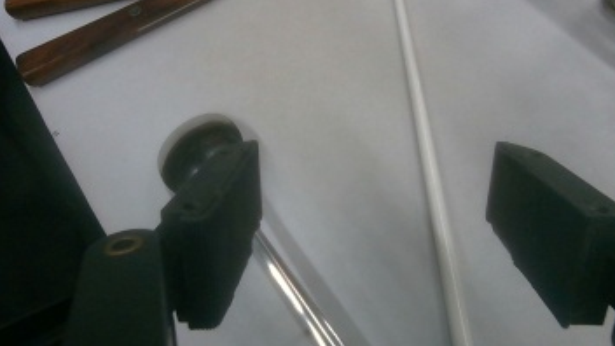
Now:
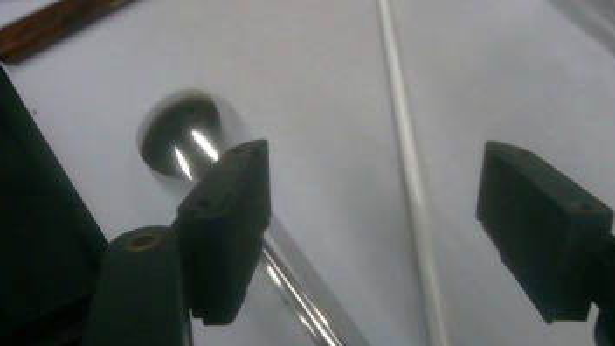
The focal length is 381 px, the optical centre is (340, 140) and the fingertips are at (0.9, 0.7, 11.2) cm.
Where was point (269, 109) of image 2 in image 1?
[291, 133]
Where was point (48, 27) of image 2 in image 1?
[74, 50]
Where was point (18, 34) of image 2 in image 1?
[44, 56]
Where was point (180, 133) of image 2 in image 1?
[201, 157]
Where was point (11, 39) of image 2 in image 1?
[37, 61]
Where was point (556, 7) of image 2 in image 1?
[575, 38]
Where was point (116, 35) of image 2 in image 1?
[140, 59]
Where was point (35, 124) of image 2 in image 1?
[56, 145]
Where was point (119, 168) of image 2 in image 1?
[138, 191]
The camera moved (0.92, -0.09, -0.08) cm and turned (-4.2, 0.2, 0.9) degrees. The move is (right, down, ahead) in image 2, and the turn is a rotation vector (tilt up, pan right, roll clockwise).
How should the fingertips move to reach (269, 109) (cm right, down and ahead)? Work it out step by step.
Same point in image 1: (291, 133)
Lens distortion: small
With the camera's turn undone = (291, 133) rotated by (4.2, -0.2, -0.9) degrees = (289, 106)
Disparity in x = 289 − 269 = 20 px
Pixels from centre = 289 − 340 = -51 px
Depth = (focal length × move right − pixels from centre × move ahead) / disparity = (381 × 0.92 − (-51) × (-0.08)) / 20 = (350.52 − 4.08) / 20 = 346.44 / 20 = 17.3 cm
Right of the camera = (x − centre x) × depth / focal length = (269 − 340) × 17.3 / 381 = -3.2 cm
Down from the camera = (y − centre y) × depth / focal length = (109 − 140) × 17.3 / 381 = -1.4 cm
Offset = (right, down, depth) − fingertips = (-3.2, -1.4, 17.3) − (0.9, 0.7, 11.2) = (-4.1, -2.1, 6.1) cm
Between the fingers? no
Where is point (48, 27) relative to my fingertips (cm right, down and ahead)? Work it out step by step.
Same point in image 1: (74, 50)
Lens distortion: small, but the parallax is too slight for a reliable depth
Depth by eye ≈ 17.9 cm
Right of the camera ≈ -13.9 cm
Down from the camera ≈ -5.4 cm
Offset = (right, down, depth) − fingertips = (-13.9, -5.4, 17.9) − (0.9, 0.7, 11.2) = (-14.8, -6.1, 6.7) cm
Between the fingers? no
